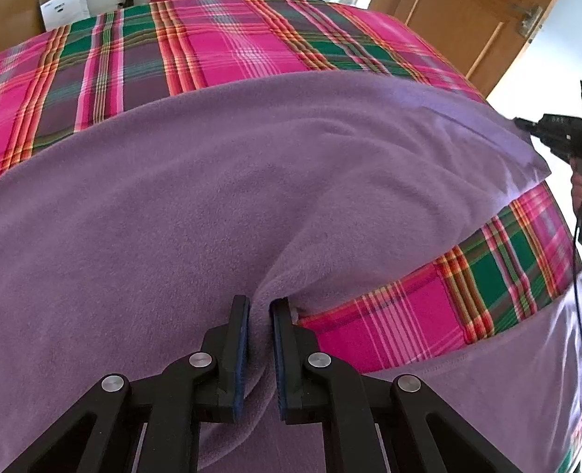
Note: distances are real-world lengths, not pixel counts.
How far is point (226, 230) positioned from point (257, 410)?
0.085 metres

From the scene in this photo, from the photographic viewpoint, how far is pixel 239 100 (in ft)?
0.593

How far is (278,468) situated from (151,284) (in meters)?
0.104

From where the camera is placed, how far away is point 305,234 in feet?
0.468

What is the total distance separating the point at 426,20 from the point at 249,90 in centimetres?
155.3

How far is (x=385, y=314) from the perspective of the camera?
5.75 inches

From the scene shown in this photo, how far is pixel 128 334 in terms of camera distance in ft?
0.356

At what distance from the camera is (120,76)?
0.181 metres

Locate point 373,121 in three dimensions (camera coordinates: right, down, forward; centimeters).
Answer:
(6.5, -8.8, 20.4)

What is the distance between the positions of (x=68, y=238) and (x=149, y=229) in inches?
1.89

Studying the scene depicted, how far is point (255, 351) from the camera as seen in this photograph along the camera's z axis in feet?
0.353

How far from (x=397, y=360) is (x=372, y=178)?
10.6 centimetres

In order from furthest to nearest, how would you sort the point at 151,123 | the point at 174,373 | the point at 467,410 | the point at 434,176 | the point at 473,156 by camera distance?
1. the point at 473,156
2. the point at 434,176
3. the point at 151,123
4. the point at 467,410
5. the point at 174,373

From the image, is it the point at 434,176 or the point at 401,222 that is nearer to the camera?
the point at 401,222

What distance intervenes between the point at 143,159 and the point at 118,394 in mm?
132

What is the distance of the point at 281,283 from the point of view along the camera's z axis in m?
0.122

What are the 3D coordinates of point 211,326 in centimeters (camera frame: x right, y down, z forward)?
(-3.4, 4.0, 11.9)

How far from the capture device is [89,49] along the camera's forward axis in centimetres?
19.4

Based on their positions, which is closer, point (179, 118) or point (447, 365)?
point (447, 365)

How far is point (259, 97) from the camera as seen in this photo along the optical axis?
0.186 meters

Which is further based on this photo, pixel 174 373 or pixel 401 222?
pixel 401 222

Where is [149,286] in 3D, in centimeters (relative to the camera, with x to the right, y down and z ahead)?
(-6.4, 2.3, 11.9)

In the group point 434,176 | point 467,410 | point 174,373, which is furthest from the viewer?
point 434,176
